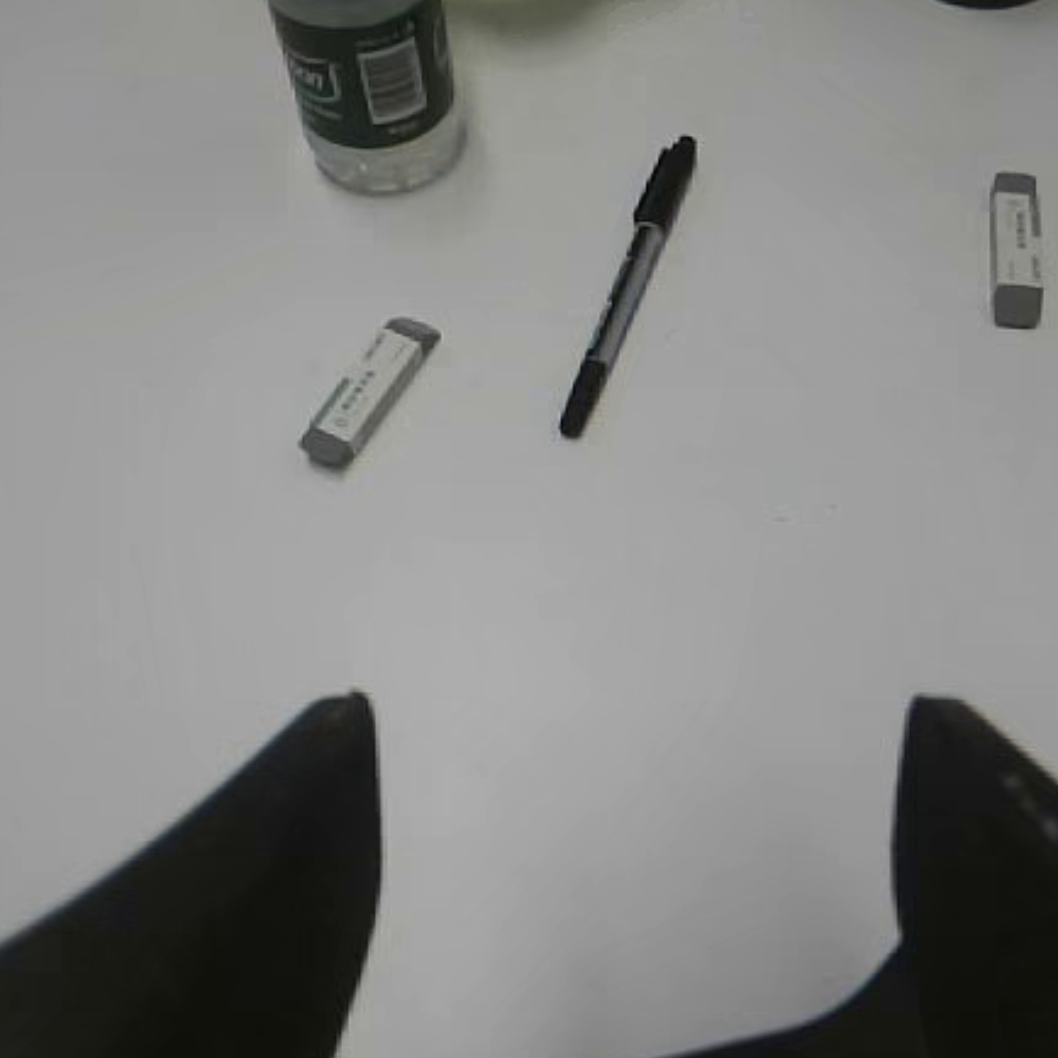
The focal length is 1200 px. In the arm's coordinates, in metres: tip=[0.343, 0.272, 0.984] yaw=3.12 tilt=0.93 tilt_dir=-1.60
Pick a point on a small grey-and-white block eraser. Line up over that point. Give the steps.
Small grey-and-white block eraser: pixel (1015, 193)
Where the gripper would land: (609, 1040)
Offset right in the image ≈ 0.145 m
Offset up in the image ≈ 0.280 m
Image right, in the arm's axes = (cos(yaw), sin(yaw)) = (cos(3.12), sin(3.12)) = (-1.000, 0.022)
Image up, in the arm's axes = (-sin(yaw), cos(yaw)) = (-0.022, -1.000)
Move = offset right * image right + offset up * image up = 0.145 * (-1.000, 0.022) + 0.280 * (-0.022, -1.000) = (-0.151, -0.277) m
New position = tip + move = (0.343, 0.272) + (-0.151, -0.277) = (0.192, -0.005) m
Length of the move = sqrt((-0.151)^2 + (-0.277)^2) = 0.315 m
Lined up to begin with (within 0.02 m)? 0.315 >= 0.02, so no
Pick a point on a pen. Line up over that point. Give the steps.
Pen: pixel (674, 169)
Where the gripper would land: (609, 1040)
Offset right in the image ≈ 0.021 m
Offset up in the image ≈ 0.293 m
Image right, in the arm's axes = (cos(yaw), sin(yaw)) = (cos(3.12), sin(3.12)) = (-1.000, 0.022)
Image up, in the arm's axes = (-sin(yaw), cos(yaw)) = (-0.022, -1.000)
Move = offset right * image right + offset up * image up = 0.021 * (-1.000, 0.022) + 0.293 * (-0.022, -1.000) = (-0.027, -0.293) m
New position = tip + move = (0.343, 0.272) + (-0.027, -0.293) = (0.316, -0.021) m
Length of the move = sqrt((-0.027)^2 + (-0.293)^2) = 0.294 m
Lined up to begin with (within 0.02 m)? 0.294 >= 0.02, so no
